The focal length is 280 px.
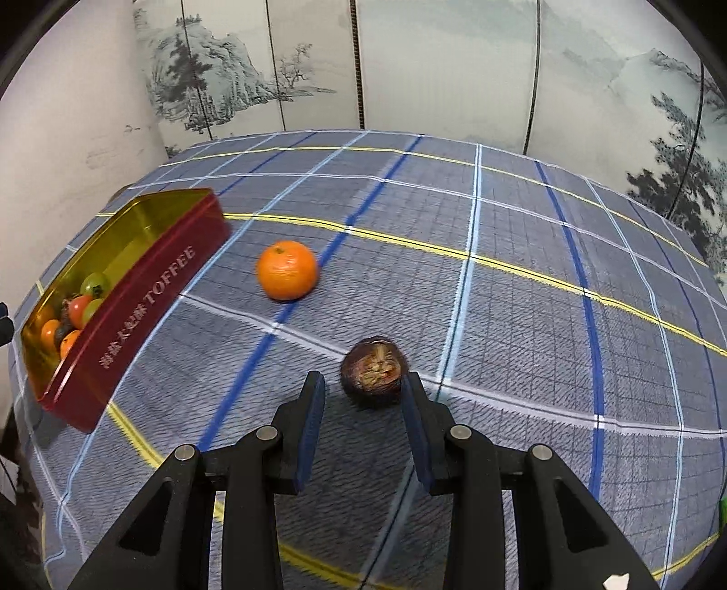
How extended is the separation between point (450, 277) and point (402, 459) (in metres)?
0.126

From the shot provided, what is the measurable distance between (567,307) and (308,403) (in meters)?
0.188

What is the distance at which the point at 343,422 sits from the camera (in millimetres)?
131

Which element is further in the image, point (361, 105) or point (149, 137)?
point (149, 137)

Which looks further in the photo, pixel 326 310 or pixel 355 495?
pixel 326 310

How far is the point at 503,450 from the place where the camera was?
0.068 metres

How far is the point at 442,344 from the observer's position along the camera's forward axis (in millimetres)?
156

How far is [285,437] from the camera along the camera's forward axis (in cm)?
7.6

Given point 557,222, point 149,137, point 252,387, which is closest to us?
point 252,387

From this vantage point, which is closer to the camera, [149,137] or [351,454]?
[351,454]

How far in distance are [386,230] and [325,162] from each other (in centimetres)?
19.5

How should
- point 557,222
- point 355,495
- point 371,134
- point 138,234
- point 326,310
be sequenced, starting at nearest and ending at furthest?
point 355,495 → point 326,310 → point 557,222 → point 138,234 → point 371,134

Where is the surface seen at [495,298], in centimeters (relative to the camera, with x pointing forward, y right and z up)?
(17.5, 9.2, 0.6)

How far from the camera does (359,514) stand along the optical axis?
0.329ft

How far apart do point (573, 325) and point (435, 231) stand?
0.447 feet

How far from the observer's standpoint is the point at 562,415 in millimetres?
118

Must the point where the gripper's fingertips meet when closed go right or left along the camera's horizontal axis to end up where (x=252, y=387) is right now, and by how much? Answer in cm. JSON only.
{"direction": "left", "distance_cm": 6.2}

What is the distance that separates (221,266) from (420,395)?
0.644ft

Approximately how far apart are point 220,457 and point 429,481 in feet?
0.202

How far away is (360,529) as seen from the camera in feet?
0.313

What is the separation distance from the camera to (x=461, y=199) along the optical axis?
0.263 metres

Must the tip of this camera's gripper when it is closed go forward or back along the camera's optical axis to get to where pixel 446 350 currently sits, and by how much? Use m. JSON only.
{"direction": "forward", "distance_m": 0.024}

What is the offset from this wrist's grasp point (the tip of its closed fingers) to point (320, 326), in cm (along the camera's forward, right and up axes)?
(3.9, -2.6, 2.5)

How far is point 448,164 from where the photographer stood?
1.077 ft

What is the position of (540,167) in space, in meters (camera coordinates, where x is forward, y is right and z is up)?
(0.344, 0.292, 0.229)

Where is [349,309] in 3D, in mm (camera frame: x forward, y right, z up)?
(176, -8, -1)

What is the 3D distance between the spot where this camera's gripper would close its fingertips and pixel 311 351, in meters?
0.043
